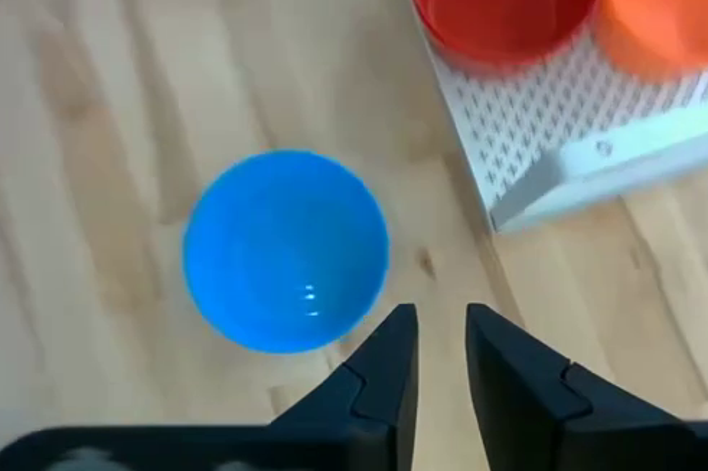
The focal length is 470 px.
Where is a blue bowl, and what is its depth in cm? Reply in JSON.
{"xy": [286, 232], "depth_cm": 31.9}
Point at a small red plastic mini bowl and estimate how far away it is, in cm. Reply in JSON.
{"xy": [498, 30], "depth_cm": 32.7}
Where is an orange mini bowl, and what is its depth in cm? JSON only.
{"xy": [666, 33], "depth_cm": 33.0}
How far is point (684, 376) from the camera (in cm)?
31.3
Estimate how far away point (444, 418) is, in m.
0.308
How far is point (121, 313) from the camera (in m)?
0.311
